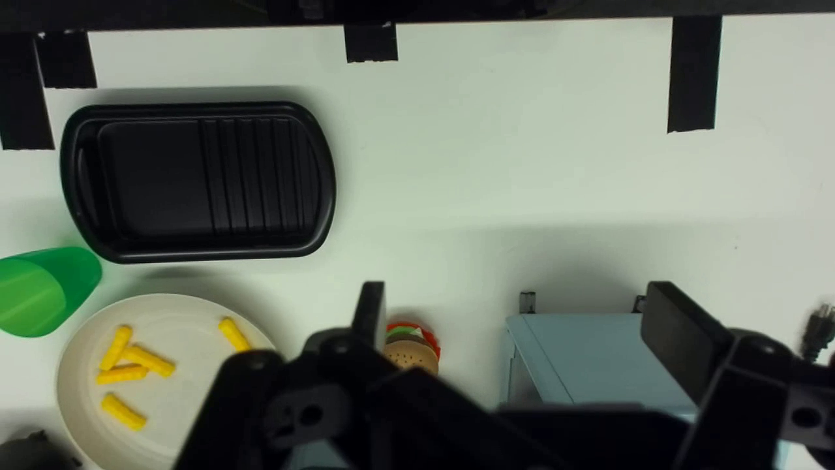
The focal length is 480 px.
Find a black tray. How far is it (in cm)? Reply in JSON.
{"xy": [198, 180], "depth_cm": 48.5}
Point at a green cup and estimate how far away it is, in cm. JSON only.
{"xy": [50, 269], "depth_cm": 42.9}
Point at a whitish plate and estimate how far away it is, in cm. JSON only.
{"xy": [172, 320], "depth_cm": 52.3}
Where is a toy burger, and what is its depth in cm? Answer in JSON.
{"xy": [409, 350], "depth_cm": 49.2}
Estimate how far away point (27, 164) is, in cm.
47.6
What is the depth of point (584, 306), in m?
0.549
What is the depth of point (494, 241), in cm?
52.2
